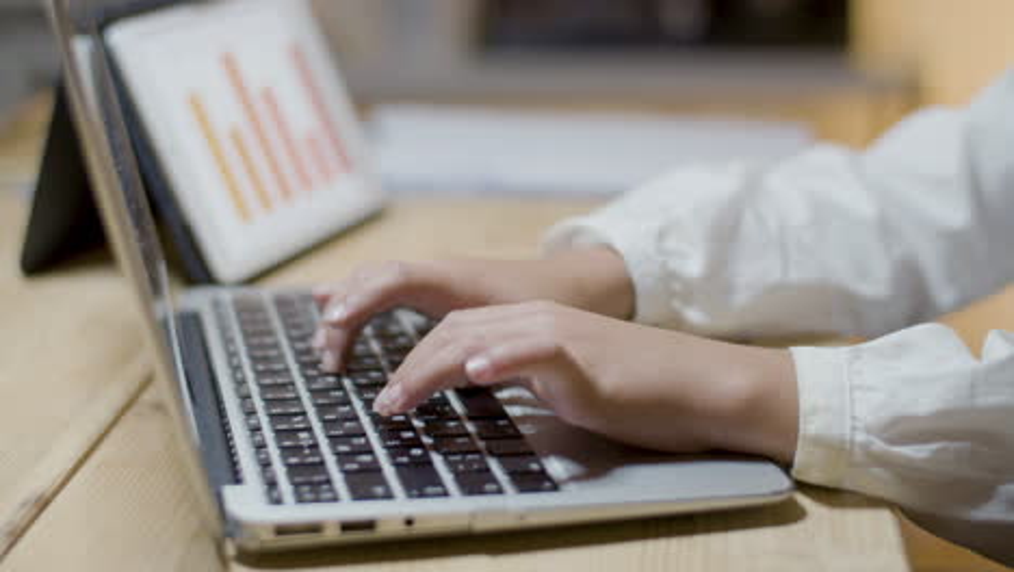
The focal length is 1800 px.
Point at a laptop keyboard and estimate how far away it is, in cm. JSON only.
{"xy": [343, 419], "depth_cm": 71.8}
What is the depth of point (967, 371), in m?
0.714
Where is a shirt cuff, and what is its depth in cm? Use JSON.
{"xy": [822, 414], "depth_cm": 71.0}
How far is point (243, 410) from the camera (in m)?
0.726
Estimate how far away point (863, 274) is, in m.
0.883
